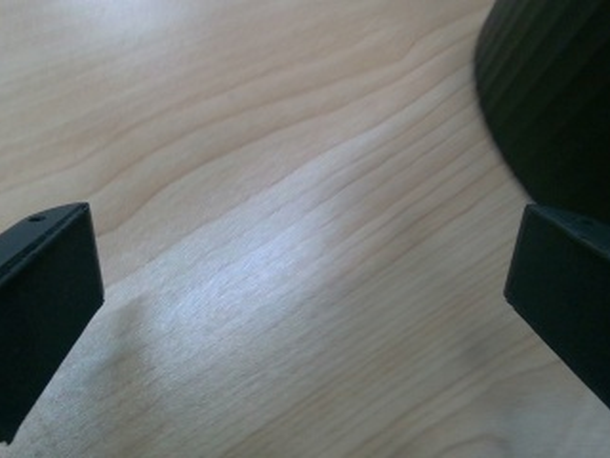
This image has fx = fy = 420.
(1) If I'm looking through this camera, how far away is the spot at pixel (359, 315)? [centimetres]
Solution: 12.2 centimetres.
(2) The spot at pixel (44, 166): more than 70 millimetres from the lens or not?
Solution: Yes.
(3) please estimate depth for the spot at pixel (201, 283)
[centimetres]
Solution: 11.9 centimetres.
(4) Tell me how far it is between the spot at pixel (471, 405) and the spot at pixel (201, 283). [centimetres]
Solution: 8.3 centimetres.
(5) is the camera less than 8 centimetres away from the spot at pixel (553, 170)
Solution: No.
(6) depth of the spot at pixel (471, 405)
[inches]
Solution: 4.6 inches.
